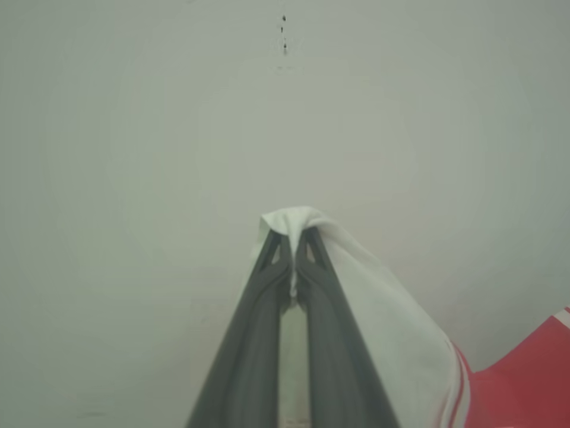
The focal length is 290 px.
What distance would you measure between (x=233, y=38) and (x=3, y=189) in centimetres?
24.6

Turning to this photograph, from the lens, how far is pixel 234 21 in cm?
27.2

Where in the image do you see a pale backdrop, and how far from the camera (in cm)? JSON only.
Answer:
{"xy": [102, 149], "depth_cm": 26.9}

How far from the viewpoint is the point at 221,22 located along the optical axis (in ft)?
0.89

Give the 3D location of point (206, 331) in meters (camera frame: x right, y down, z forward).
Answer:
(-0.088, 0.132, 0.335)

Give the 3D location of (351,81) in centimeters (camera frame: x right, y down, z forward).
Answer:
(9.2, -18.5, 39.4)

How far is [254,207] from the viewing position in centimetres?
34.1

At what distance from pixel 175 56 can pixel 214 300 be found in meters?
0.25

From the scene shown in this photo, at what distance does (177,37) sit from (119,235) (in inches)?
7.56

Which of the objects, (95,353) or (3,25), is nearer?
(3,25)

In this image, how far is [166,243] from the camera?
29.3 centimetres

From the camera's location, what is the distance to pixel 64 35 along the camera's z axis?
24.9cm

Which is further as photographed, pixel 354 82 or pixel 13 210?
pixel 354 82

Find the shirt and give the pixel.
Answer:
[566, 368]

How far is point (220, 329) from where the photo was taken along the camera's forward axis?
1.073 feet

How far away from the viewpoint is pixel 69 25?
249 mm

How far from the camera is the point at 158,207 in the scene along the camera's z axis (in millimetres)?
286

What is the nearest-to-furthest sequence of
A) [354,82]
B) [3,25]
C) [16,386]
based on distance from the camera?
[3,25]
[16,386]
[354,82]

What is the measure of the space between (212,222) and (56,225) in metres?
0.14
